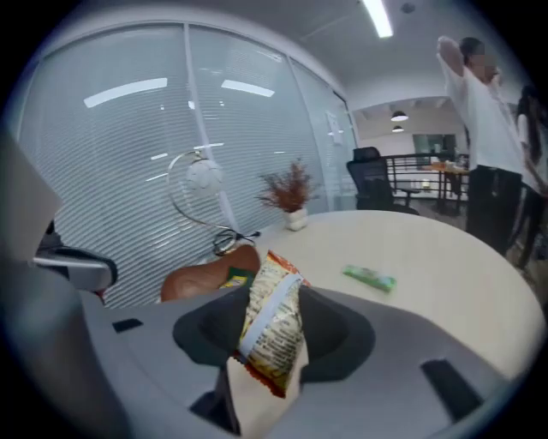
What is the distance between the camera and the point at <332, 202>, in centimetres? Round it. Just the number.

149

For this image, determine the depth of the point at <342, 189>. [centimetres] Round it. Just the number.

167

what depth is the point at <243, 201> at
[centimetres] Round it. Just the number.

72

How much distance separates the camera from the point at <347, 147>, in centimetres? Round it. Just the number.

184

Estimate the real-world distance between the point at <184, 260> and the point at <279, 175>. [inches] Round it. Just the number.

31

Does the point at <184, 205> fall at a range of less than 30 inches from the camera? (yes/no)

yes

